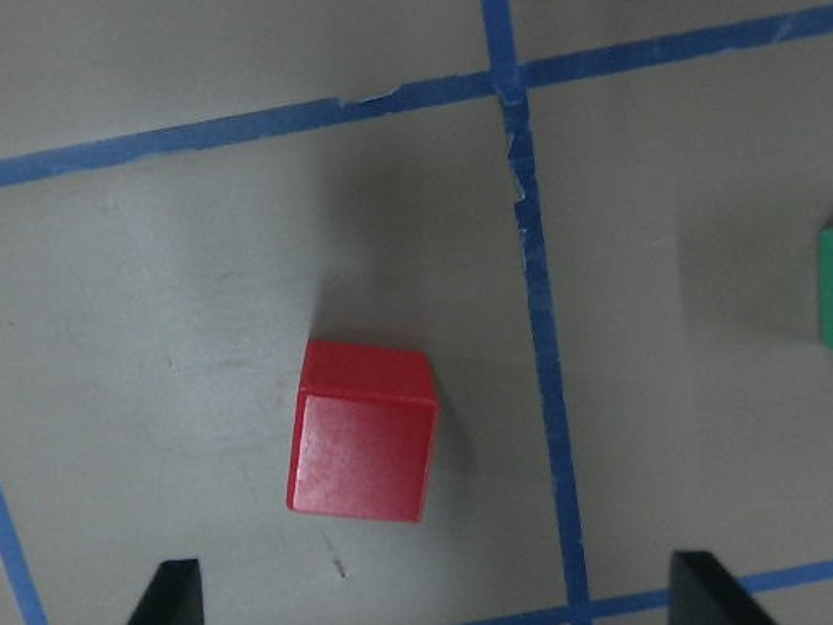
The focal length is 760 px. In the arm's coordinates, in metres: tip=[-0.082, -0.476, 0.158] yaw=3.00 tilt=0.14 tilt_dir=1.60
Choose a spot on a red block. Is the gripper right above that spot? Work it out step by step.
Red block: pixel (368, 403)
Going straight down, the gripper lands at: (398, 374)
Error right in the image: about -0.011 m
Error up in the image: about -0.004 m
Image right, in the arm's axes = (cos(yaw), sin(yaw)) = (cos(3.00), sin(3.00)) = (-0.990, 0.141)
Image up, in the arm's axes = (-sin(yaw), cos(yaw)) = (-0.141, -0.990)
Move = error right * image right + error up * image up = -0.011 * (-0.990, 0.141) + (-0.004) * (-0.141, -0.990) = (0.011, 0.002) m
Goal = tip + move = (-0.082, -0.476) + (0.011, 0.002) = (-0.071, -0.474) m
Length of the move = sqrt(0.011^2 + 0.002^2) = 0.011 m
Lined up (within 0.02 m)? 0.011 < 0.02, so yes
